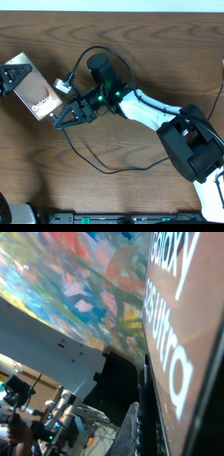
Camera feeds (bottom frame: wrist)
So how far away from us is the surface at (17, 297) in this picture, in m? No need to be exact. Roughly 1.56 metres.
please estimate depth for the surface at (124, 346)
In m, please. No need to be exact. Roughly 1.49 metres.
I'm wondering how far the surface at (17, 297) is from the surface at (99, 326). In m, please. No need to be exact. Roughly 0.63 metres.
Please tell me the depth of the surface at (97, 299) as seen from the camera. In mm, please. Roughly 1184 millimetres.
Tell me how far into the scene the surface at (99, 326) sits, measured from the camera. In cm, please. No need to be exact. Roughly 142 centimetres.
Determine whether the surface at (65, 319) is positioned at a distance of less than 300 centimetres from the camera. Yes.
